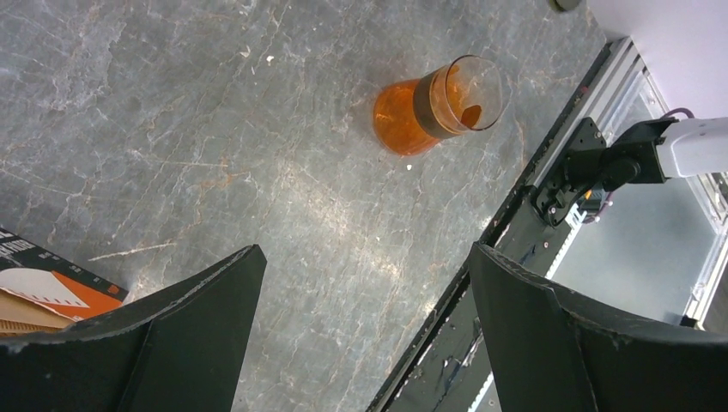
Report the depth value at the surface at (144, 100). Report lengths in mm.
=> Somewhere near 339 mm.
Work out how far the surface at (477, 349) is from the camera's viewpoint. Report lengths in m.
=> The camera is 0.514 m from the surface at (477, 349).
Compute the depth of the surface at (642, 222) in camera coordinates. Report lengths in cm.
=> Approximately 70.2 cm.
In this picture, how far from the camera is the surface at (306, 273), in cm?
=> Close to 40.9 cm.
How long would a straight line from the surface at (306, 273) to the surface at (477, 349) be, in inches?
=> approx 10.8 in
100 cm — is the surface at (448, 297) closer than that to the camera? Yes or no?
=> yes
